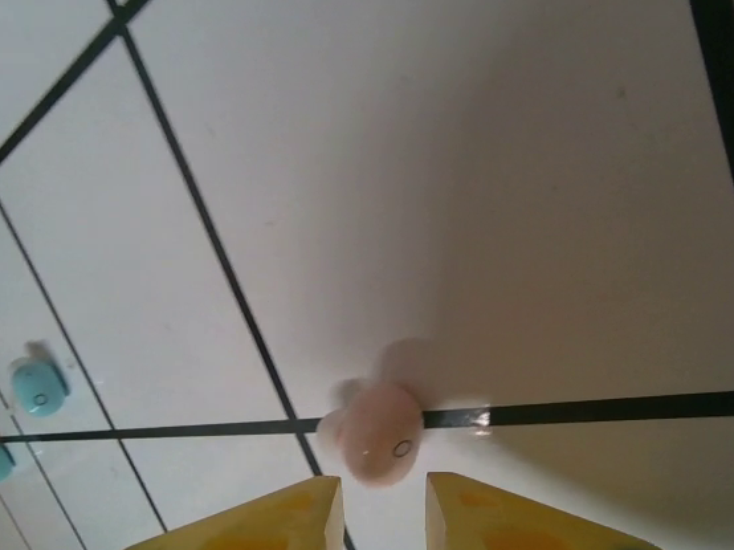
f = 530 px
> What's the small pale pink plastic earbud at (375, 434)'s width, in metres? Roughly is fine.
about 0.02 m
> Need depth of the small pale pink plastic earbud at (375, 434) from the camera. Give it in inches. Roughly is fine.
about 4 in
